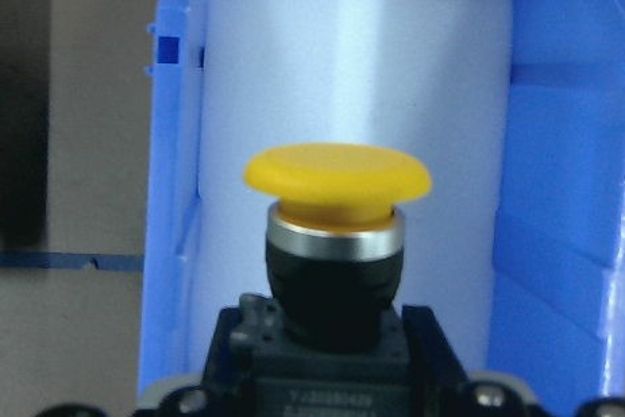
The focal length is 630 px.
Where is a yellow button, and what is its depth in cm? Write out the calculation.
Location: (334, 186)
Endpoints: (251, 186), (431, 186)
Span in the image = 431 − 251 = 180 px
Physical span ≈ 4.3 cm
Depth = focal length × physical span / span in the image = 630 × 4.3 / 180 = 15.1 cm
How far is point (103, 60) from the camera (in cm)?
37.4
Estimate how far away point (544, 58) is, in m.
0.32
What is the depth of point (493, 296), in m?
0.36
